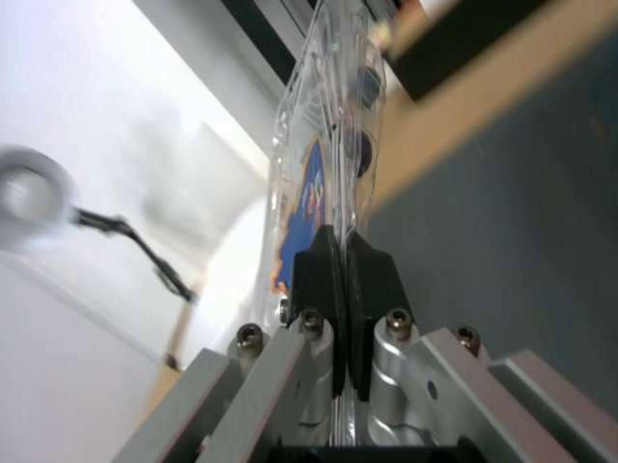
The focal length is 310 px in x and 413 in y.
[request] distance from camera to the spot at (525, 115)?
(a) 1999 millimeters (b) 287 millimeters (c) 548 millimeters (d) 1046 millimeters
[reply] b
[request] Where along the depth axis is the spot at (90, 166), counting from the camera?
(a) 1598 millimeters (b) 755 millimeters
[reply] b
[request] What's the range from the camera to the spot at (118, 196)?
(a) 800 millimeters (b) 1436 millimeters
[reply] a
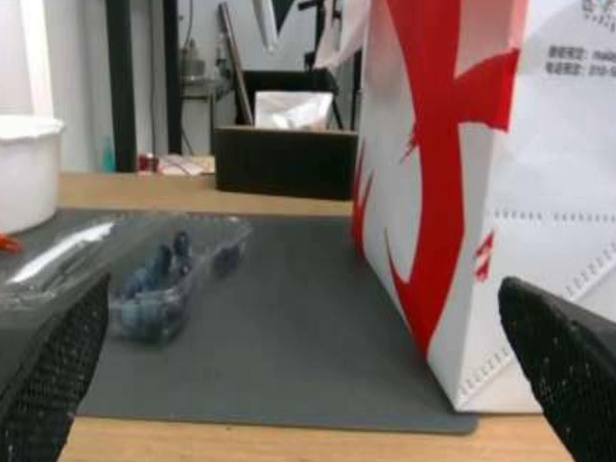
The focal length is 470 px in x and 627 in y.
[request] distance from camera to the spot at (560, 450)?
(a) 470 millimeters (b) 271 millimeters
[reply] b
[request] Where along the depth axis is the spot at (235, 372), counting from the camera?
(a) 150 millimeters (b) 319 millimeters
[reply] b
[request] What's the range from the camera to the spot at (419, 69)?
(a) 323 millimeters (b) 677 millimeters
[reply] a
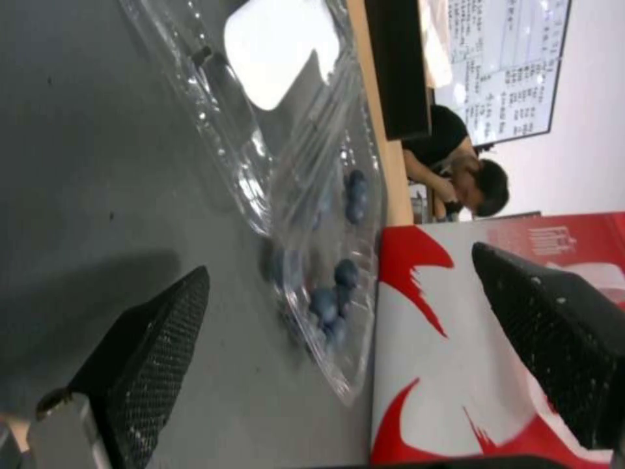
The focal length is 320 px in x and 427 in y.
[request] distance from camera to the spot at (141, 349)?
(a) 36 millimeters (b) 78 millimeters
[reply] b
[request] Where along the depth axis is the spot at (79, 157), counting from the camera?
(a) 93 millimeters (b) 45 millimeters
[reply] a
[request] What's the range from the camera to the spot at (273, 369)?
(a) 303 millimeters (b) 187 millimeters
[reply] b
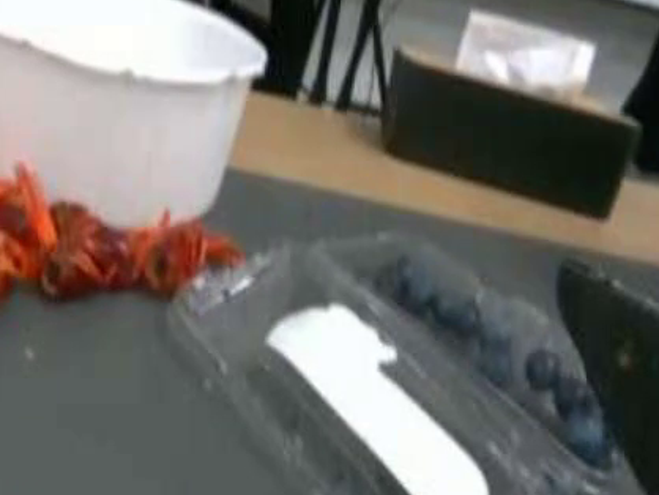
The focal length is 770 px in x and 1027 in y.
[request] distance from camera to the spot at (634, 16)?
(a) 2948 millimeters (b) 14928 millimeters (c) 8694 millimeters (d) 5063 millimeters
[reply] a
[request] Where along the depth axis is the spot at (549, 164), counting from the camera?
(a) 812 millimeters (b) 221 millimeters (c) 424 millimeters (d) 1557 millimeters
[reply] a
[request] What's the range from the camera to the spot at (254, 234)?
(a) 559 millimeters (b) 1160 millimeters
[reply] a
